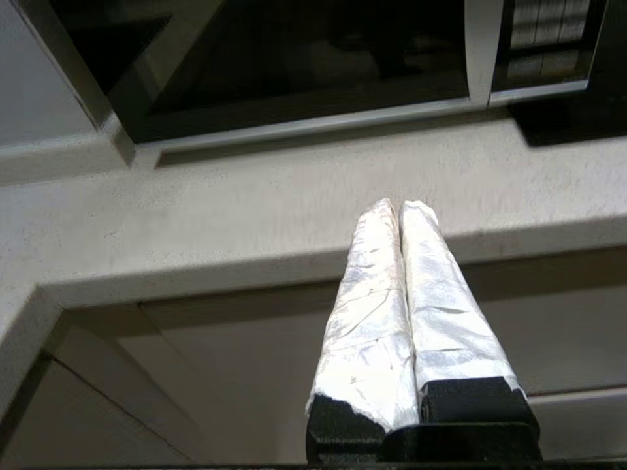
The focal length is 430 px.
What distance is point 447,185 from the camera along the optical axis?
1.325 feet

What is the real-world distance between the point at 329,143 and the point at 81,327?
32.5 cm

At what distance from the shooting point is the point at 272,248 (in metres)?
0.387

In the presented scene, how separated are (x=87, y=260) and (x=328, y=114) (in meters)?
0.279

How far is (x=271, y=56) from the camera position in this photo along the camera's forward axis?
409mm

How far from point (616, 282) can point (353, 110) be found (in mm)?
312

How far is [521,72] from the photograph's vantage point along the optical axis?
1.302 ft

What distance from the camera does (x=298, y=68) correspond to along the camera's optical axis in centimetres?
41.6

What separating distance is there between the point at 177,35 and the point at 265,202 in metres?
0.172

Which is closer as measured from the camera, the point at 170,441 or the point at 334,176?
the point at 334,176

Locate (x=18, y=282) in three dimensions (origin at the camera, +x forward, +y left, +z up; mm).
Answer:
(430, 280, -46)

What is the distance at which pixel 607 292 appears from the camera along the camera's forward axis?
15.41 inches

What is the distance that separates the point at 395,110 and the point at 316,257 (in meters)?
0.183

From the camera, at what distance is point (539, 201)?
365 millimetres

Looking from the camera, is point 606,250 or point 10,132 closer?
point 606,250

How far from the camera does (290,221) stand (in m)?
0.410

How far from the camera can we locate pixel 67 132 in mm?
521

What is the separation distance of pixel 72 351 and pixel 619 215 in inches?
20.93

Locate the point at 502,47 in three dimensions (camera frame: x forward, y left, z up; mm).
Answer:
(382, -177, 176)

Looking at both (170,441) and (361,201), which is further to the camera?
(170,441)

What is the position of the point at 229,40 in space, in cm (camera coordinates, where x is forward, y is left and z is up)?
(40.3, 7.7, 18.0)
